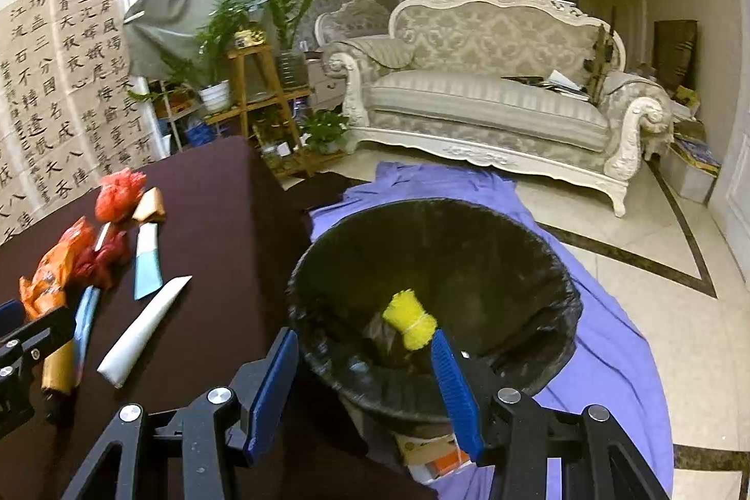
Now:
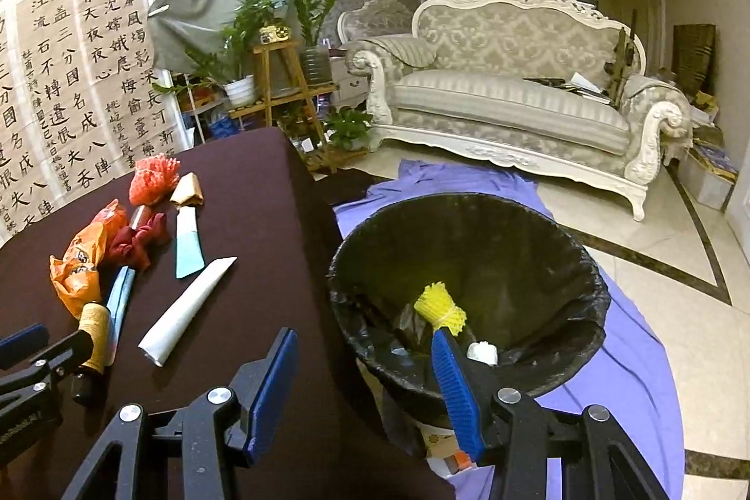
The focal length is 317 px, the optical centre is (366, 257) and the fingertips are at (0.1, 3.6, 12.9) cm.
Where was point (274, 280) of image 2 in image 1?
[226, 300]
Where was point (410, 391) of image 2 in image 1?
[366, 409]
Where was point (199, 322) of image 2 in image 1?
[154, 343]
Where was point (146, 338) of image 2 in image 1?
[105, 360]
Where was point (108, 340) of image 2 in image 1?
[74, 362]
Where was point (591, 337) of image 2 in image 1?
[561, 348]
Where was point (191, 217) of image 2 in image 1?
[152, 235]
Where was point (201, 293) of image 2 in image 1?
[157, 314]
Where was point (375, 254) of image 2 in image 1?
[339, 265]
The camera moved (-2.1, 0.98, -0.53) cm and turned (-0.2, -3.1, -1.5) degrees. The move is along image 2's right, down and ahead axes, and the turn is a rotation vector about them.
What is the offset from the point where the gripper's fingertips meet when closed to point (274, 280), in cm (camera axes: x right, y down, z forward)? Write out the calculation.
In image 1: (226, 300)
Lens distortion: too large to triangulate
Estimated depth: about 19.5 cm
Right of the camera: about -5.9 cm
Down from the camera: about 1.4 cm
From the fingertips = (right, down, depth) - fingertips = (-5.9, 1.4, 19.5) - (0.1, 3.6, 12.9) = (-6.0, -2.2, 6.6) cm
Between the fingers? no
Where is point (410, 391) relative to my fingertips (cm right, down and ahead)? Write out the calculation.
In image 1: (366, 409)
Lens distortion: too large to triangulate
Estimated depth: about 20.5 cm
Right of the camera: about 3.0 cm
Down from the camera: about 9.3 cm
From the fingertips = (right, down, depth) - fingertips = (3.0, 9.3, 20.5) - (0.1, 3.6, 12.9) = (2.9, 5.7, 7.6) cm
Between the fingers? no
